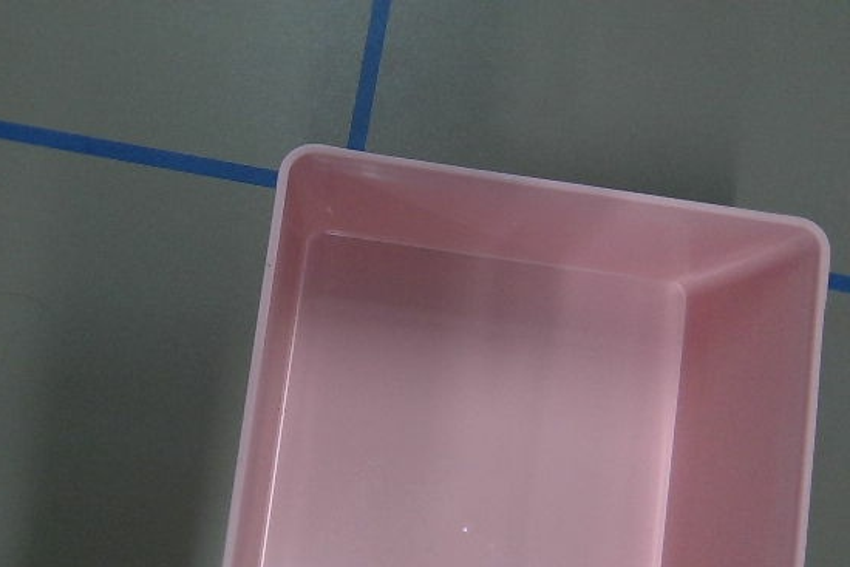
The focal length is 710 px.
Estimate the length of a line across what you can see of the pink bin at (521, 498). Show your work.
True size ≈ 24.4 cm
Edge pixels: (241, 440), (806, 518)
Apparent size = √((806 - 241)² + (518 - 440)²) = 570 px
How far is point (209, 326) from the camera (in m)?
0.396
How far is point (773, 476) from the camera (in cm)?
32.6
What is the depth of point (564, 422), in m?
0.401
